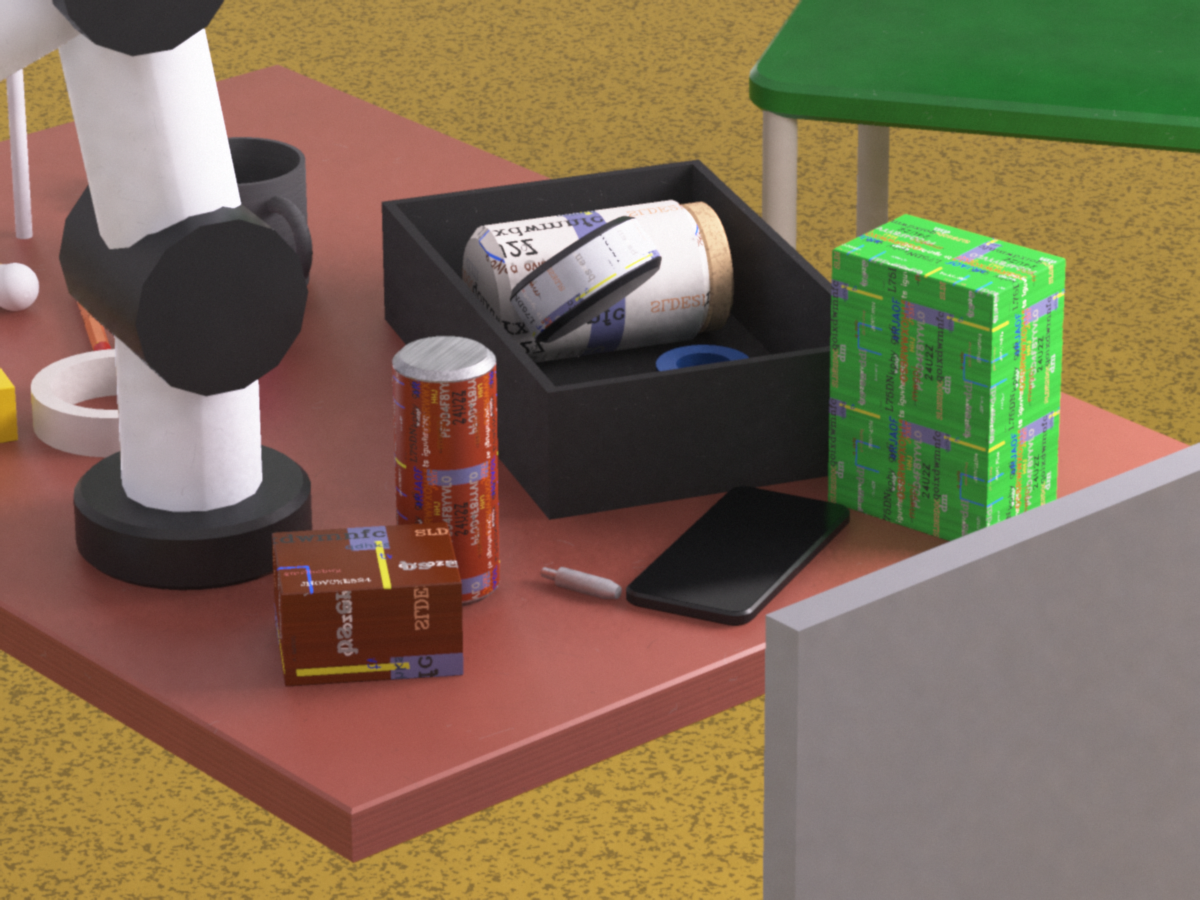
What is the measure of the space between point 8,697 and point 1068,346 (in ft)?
3.801

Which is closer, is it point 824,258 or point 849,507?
point 849,507

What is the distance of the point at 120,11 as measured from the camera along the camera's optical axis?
2.289 metres

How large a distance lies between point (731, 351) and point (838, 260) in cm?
20.8

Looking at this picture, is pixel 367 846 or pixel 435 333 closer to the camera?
pixel 367 846

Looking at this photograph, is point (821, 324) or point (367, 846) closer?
point (367, 846)

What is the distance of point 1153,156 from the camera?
483.2 centimetres

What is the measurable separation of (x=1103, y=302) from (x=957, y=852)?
98.72 inches

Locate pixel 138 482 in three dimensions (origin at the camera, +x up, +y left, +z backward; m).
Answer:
(-0.017, 0.243, -2.442)

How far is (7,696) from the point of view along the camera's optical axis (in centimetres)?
373.2

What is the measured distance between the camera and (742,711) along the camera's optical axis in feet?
12.142

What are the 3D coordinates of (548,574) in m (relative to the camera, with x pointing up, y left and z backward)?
(-0.065, 0.027, -2.431)

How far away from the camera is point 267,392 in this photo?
2.666 m

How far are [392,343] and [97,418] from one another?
0.225 meters

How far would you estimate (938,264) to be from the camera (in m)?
2.443

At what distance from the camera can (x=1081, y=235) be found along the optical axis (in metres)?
4.631

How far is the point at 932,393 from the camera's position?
96.54 inches
